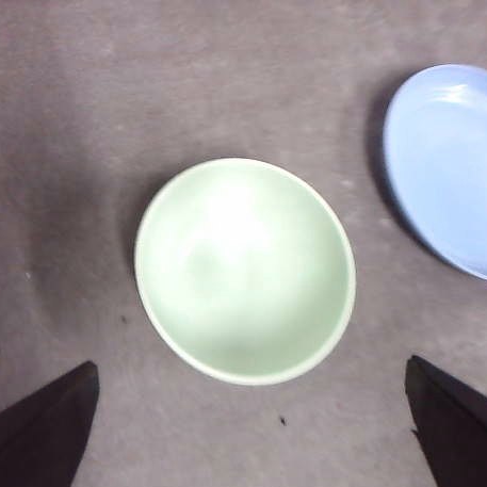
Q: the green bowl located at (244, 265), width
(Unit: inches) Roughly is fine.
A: 5 inches
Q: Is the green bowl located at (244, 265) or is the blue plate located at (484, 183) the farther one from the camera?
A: The blue plate
